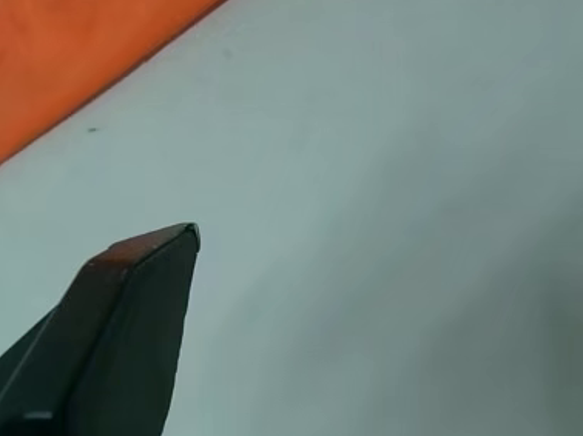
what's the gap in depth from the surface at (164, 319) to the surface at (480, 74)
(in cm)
Approximately 5.9 cm
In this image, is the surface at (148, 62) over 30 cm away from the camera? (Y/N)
N
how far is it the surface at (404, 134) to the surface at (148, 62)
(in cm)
Approximately 8.8 cm
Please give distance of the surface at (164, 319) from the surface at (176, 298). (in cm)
Approximately 0.7 cm
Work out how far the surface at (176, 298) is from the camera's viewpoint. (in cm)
Approximately 9.2 cm
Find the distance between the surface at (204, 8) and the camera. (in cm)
Approximately 18.5 cm
